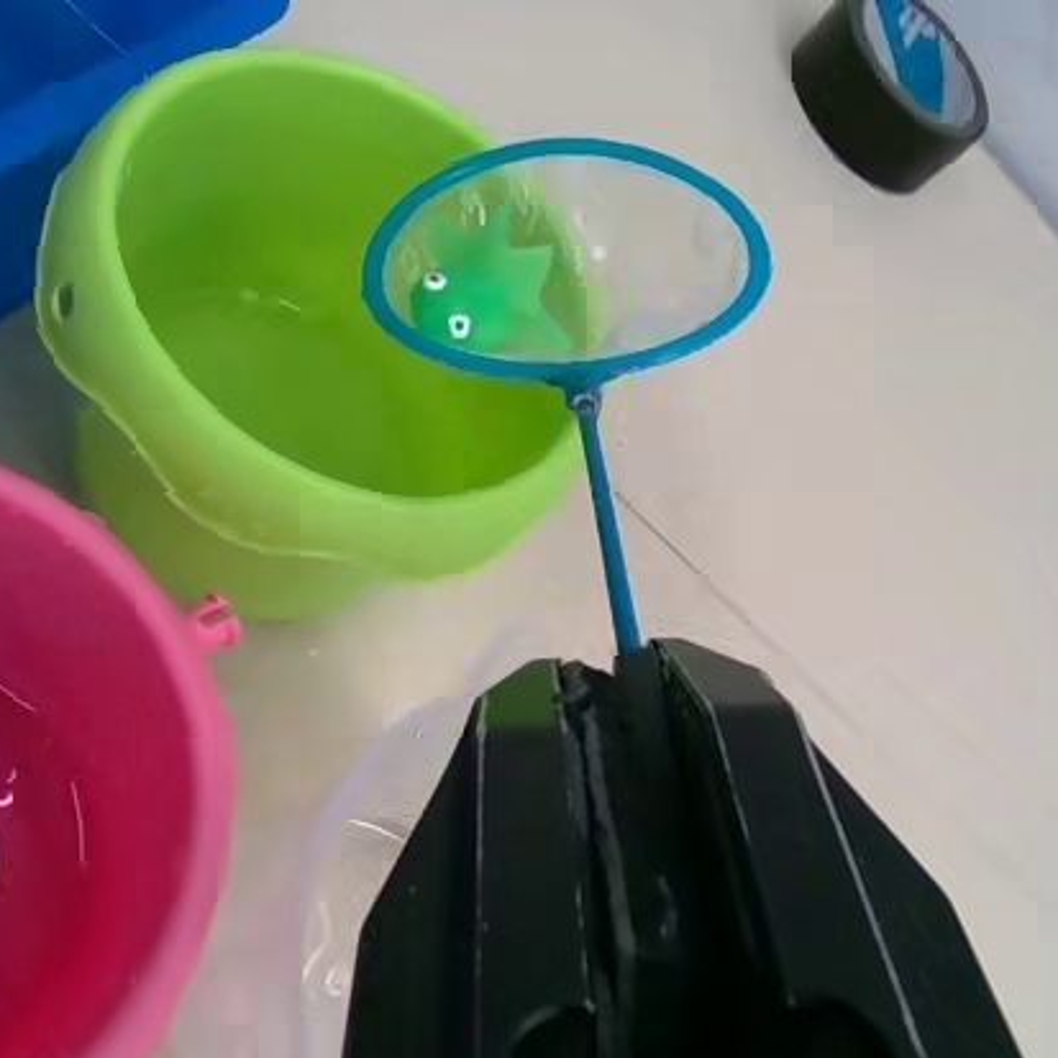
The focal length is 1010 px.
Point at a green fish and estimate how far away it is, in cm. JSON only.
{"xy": [475, 290], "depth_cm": 19.4}
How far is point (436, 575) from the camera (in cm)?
20.4
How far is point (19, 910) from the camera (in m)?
0.191
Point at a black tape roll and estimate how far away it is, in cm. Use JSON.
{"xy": [887, 88], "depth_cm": 45.4}
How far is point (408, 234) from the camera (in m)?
0.191
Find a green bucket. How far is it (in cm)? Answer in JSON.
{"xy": [277, 334], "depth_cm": 26.3}
